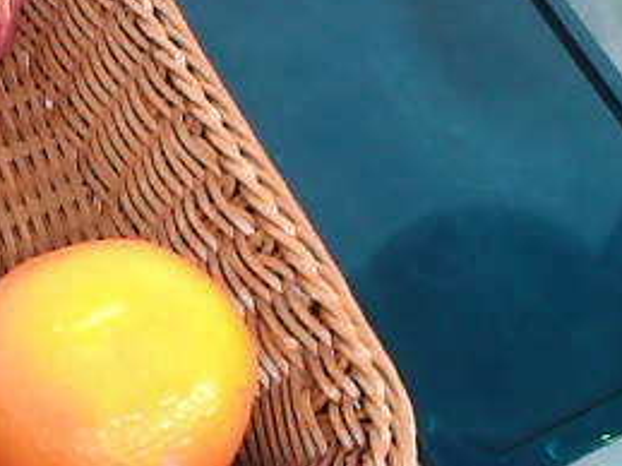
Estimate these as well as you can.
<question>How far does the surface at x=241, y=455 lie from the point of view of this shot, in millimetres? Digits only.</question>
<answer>321</answer>
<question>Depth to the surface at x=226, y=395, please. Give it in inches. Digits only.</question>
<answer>11</answer>
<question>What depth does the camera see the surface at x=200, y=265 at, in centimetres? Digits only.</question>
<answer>33</answer>
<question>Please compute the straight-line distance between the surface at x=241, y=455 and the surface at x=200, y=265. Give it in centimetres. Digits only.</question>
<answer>6</answer>
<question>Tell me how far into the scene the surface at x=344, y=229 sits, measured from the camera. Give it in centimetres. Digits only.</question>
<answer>39</answer>
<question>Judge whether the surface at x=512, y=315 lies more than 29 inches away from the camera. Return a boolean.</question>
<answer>False</answer>
